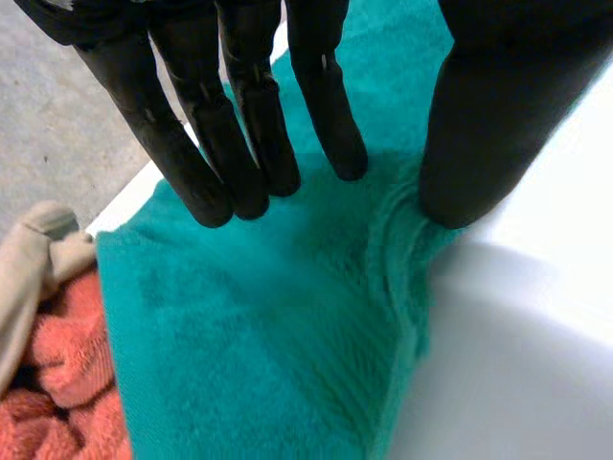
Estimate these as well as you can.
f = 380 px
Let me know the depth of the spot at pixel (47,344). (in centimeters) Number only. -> 18.6
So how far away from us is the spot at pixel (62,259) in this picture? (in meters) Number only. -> 0.225
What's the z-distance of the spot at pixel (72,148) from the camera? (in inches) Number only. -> 20.5
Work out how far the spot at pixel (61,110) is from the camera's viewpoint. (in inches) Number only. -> 19.8
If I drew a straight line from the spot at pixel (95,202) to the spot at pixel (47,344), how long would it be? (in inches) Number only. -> 16.8
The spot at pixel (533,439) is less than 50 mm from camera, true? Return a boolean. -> False
